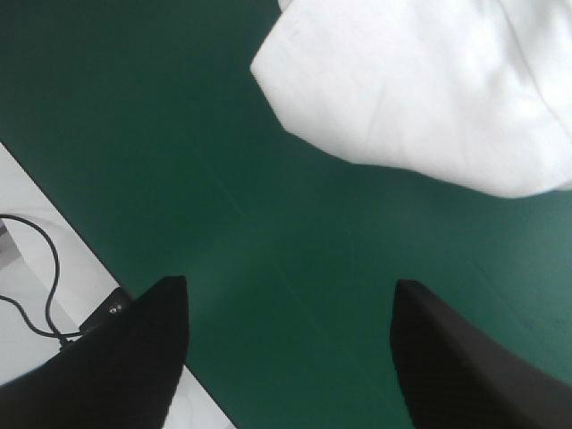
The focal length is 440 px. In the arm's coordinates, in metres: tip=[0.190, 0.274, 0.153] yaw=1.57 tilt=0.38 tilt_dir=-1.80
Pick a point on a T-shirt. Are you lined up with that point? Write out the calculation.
T-shirt: pixel (421, 90)
Going straight down, the gripper lands at: (350, 226)
Gap right in the image ≈ 0.024 m
Gap up in the image ≈ 0.058 m
Image right, in the arm's axes = (cos(yaw), sin(yaw)) = (cos(1.57), sin(1.57)) = (0.001, 1.000)
Image up, in the arm's axes = (-sin(yaw), cos(yaw)) = (-1.000, 0.001)
Move = gap right × image right + gap up × image up = 0.024 × (0.001, 1.000) + 0.058 × (-1.000, 0.001) = (-0.058, 0.024) m
Target = tip + move = (0.190, 0.274) + (-0.058, 0.024) = (0.132, 0.298) m
Length of the move = √((-0.058)² + 0.024²) = 0.063 m
Lined up (within 0.02 m)? 0.063 ≥ 0.02, so no
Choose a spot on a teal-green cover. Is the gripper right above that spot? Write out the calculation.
Teal-green cover: pixel (267, 205)
Going straight down, the gripper lands at: (350, 226)
Gap right in the image ≈ -0.039 m
Gap up in the image ≈ 0.005 m
Image right, in the arm's axes = (cos(yaw), sin(yaw)) = (cos(1.57), sin(1.57)) = (0.001, 1.000)
Image up, in the arm's axes = (-sin(yaw), cos(yaw)) = (-1.000, 0.001)
Move = gap right × image right + gap up × image up = -0.039 × (0.001, 1.000) + 0.005 × (-1.000, 0.001) = (-0.005, -0.039) m
Target = tip + move = (0.190, 0.274) + (-0.005, -0.039) = (0.185, 0.235) m
Length of the move = √((-0.005)² + (-0.039)²) = 0.039 m
Lined up (within 0.02 m)? 0.039 ≥ 0.02, so no
